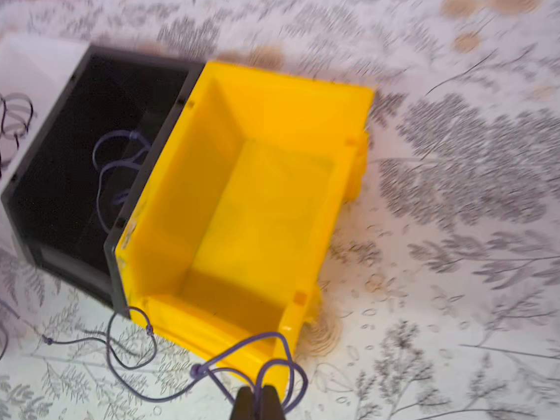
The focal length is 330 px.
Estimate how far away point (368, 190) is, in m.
0.26
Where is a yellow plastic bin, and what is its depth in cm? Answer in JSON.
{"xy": [262, 161], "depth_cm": 29.1}
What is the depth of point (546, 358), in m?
0.20
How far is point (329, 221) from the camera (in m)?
0.18
